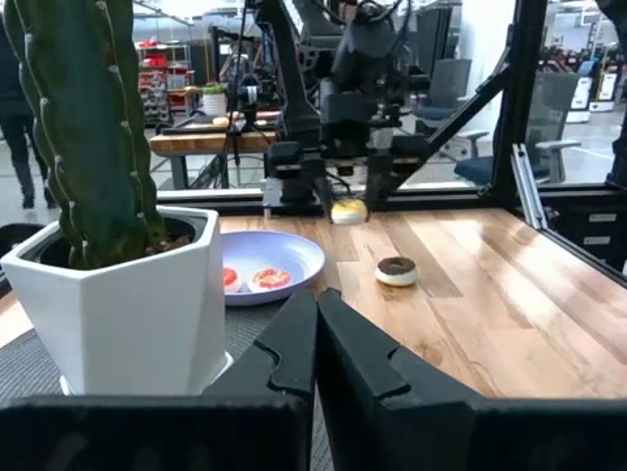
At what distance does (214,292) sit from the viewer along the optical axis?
296 millimetres

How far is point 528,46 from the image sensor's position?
69.1cm

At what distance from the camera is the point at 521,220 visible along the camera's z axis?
71.0 cm

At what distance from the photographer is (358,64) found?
18.83 inches

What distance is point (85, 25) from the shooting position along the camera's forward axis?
212 millimetres

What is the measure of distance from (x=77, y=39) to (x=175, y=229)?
0.16 meters

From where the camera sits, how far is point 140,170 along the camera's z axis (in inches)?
10.34

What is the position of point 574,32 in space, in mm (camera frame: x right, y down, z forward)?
(2212, -1733, 3769)

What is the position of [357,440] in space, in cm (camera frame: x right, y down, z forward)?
(0.7, 3.4, 7.0)

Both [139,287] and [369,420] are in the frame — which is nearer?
[369,420]

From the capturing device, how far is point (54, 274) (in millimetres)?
222

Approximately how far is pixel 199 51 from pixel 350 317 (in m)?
4.09

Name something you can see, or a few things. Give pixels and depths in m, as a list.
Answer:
- white pot (122, 308): 0.237 m

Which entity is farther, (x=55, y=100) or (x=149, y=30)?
(x=149, y=30)

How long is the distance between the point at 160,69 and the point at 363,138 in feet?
11.77

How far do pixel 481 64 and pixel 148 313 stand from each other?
394.2 cm

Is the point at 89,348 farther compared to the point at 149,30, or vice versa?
the point at 149,30

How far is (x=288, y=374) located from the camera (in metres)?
0.06
